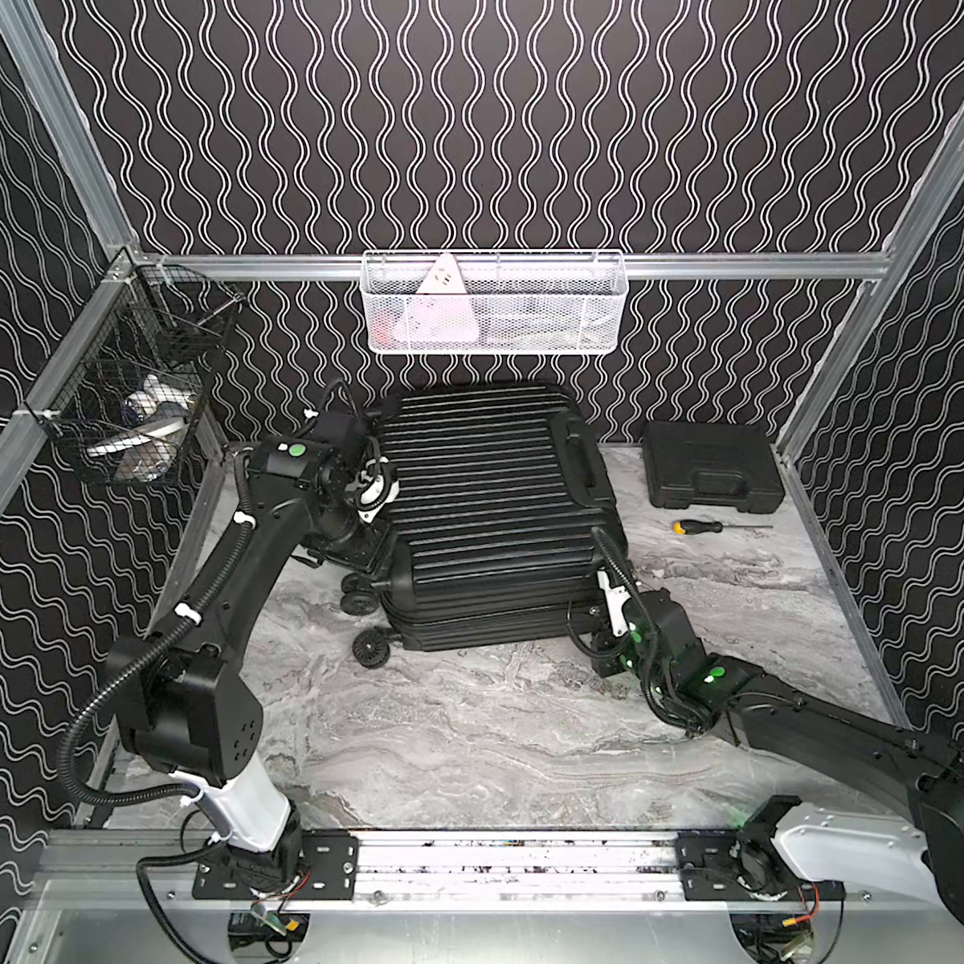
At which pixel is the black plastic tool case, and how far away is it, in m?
(724, 465), 1.126 m
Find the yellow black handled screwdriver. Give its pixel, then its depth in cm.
(680, 525), 107.9 cm
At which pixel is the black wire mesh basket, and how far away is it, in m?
(128, 403), 0.856 m
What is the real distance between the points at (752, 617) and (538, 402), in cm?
50.0
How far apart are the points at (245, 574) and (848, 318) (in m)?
1.062
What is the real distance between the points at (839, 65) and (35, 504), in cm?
116.2
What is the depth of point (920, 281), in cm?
91.5
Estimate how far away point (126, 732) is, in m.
0.472
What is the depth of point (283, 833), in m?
0.657
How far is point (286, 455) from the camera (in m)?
0.574
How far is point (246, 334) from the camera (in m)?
1.076
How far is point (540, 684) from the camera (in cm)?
91.3
